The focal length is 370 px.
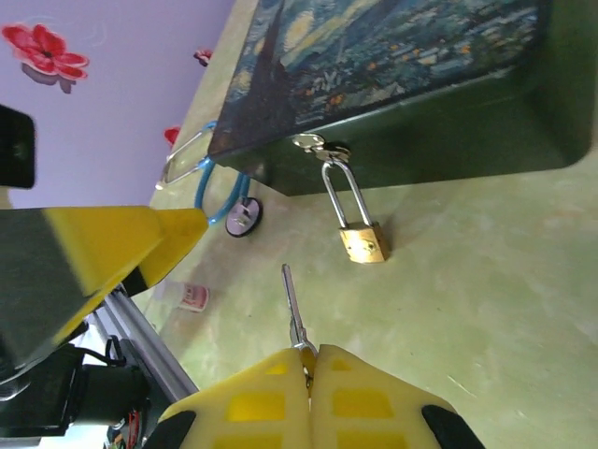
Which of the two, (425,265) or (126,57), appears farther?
(126,57)

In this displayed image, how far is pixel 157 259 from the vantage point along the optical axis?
0.806ft

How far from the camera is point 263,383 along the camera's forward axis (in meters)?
0.07

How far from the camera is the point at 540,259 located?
0.18 metres

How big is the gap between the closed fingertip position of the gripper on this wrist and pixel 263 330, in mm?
225

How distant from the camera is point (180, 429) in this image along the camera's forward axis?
0.192ft

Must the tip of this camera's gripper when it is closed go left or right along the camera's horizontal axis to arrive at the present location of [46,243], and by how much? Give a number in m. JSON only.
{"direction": "left", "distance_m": 0.092}

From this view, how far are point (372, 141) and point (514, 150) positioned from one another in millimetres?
70

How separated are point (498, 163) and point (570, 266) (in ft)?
0.20

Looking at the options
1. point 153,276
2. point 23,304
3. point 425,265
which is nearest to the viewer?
point 23,304

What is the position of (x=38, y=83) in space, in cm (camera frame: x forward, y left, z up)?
(58.6, 42.8, 23.0)

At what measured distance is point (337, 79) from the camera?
20.1cm

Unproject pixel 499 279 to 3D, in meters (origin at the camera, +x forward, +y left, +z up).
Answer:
(0.187, -0.102, -0.028)

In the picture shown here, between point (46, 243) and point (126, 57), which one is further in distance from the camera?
point (126, 57)

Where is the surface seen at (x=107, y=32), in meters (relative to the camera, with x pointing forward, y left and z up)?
(0.633, 0.341, 0.339)

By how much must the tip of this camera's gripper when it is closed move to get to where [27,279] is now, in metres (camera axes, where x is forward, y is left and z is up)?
(0.034, 0.098, 0.017)

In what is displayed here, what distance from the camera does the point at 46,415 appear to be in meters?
0.34

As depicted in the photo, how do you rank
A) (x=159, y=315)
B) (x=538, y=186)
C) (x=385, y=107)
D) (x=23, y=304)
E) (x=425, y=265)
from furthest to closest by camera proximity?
1. (x=159, y=315)
2. (x=425, y=265)
3. (x=538, y=186)
4. (x=385, y=107)
5. (x=23, y=304)

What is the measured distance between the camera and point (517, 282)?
0.18m

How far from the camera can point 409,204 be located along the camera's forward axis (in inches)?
9.60

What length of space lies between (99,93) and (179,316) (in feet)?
1.50

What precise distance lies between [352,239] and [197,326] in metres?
0.23

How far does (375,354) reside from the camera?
225 millimetres

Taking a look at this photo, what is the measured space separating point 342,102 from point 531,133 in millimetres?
90

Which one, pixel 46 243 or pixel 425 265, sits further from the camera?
pixel 425 265

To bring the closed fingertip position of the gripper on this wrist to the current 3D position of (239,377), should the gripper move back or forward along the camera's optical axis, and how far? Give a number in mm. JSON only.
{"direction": "back", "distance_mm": 17}

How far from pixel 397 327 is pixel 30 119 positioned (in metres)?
0.25
